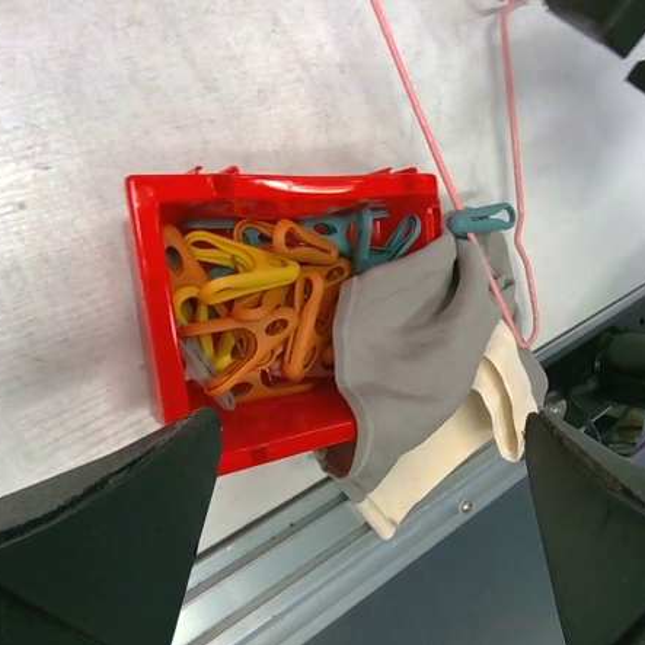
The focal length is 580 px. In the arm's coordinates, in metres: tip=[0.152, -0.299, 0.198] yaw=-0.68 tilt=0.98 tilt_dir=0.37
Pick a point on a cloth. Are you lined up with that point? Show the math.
Cloth: at (503, 396)
Spot straight below the gripper: (205, 371)
Error right in the picture ≈ 0.174 m
Error up in the picture ≈ -0.024 m
Picture right, in the arm's axes = (cos(yaw), sin(yaw)) = (cos(-0.68), sin(-0.68)) = (0.778, -0.629)
Picture up, in the arm's axes = (-sin(yaw), cos(yaw)) = (0.629, 0.778)
Move = error right · picture right + error up · picture up = 0.174 · (0.778, -0.629) + (-0.024) · (0.629, 0.778) = (0.120, -0.128) m
New position = tip + move = (0.152, -0.299) + (0.120, -0.128) = (0.272, -0.427) m
Length of the move = √(0.120² + (-0.128)²) = 0.175 m
Lined up (within 0.02 m)? 0.175 ≥ 0.02, so no
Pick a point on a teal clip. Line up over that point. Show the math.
Teal clip: at (479, 222)
Spot straight below the gripper: (205, 371)
Error right in the picture ≈ 0.160 m
Error up in the picture ≈ 0.082 m
Picture right, in the arm's axes = (cos(yaw), sin(yaw)) = (cos(-0.68), sin(-0.68)) = (0.778, -0.629)
Picture up, in the arm's axes = (-sin(yaw), cos(yaw)) = (0.629, 0.778)
Move = error right · picture right + error up · picture up = 0.160 · (0.778, -0.629) + 0.082 · (0.629, 0.778) = (0.176, -0.037) m
New position = tip + move = (0.152, -0.299) + (0.176, -0.037) = (0.328, -0.336) m
Length of the move = √(0.176² + (-0.037)²) = 0.180 m
Lined up before the move (within 0.02 m)? 0.180 ≥ 0.02, so no
